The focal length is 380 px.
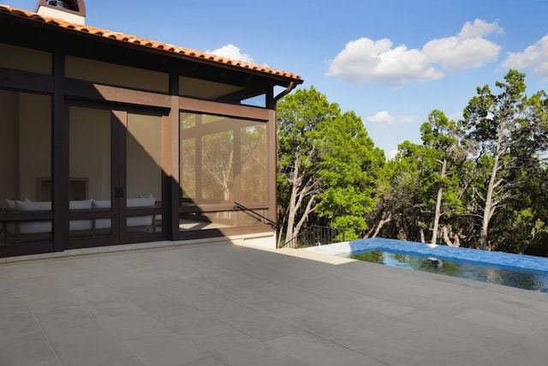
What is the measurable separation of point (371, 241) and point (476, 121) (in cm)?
1019

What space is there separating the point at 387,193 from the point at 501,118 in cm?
575

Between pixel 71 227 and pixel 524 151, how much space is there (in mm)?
16693

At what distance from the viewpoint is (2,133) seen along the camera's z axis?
24.9 ft

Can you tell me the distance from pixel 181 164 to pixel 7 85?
245 cm

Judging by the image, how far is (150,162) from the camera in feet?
19.3

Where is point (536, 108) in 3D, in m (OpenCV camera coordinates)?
(10.20, -2.89, 14.88)

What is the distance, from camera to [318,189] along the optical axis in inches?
715

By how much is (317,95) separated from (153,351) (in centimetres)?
1655

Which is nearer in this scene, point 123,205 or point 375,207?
point 123,205

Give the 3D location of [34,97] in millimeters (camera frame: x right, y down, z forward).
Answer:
(-3360, -1202, 5375)

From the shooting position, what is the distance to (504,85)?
15.4 meters

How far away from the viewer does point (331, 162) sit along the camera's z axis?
1636 cm

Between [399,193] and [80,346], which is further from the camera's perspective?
[399,193]

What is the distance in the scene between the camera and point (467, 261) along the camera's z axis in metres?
7.90

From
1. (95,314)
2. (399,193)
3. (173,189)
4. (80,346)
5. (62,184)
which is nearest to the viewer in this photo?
(80,346)

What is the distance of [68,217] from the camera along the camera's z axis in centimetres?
511

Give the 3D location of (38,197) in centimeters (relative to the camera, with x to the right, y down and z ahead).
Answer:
(-308, 19, 502)

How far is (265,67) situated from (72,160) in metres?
3.39

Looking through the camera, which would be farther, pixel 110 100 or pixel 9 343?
pixel 110 100

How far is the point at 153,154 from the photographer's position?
19.4ft

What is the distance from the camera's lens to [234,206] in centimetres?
663

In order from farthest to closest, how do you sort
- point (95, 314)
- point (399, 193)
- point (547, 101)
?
point (399, 193)
point (547, 101)
point (95, 314)
